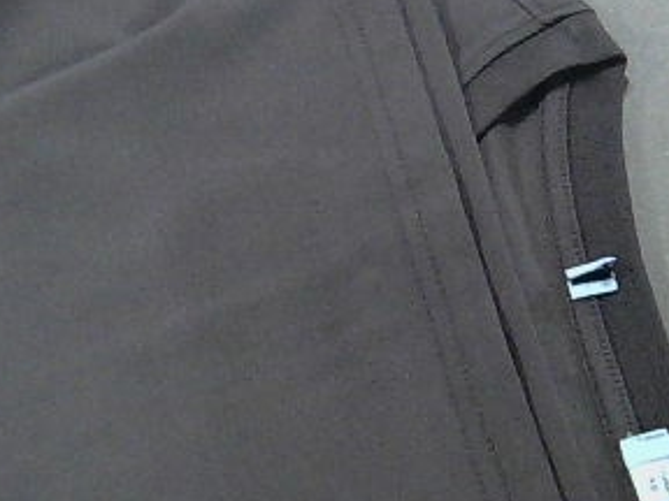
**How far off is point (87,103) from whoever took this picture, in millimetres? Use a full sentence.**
In this image, the depth of point (87,103) is roughly 377 millimetres.

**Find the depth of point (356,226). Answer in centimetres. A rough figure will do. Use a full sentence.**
Measured from the camera, point (356,226) is 32 centimetres away.

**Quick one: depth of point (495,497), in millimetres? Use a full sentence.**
From the viewpoint of this photo, point (495,497) is 285 millimetres away.

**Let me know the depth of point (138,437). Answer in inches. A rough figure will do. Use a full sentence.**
Seen from the camera, point (138,437) lies at a depth of 13 inches.

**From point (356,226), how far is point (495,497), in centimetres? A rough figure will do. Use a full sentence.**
Point (356,226) and point (495,497) sit about 9 centimetres from each other.

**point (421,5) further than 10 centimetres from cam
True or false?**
True

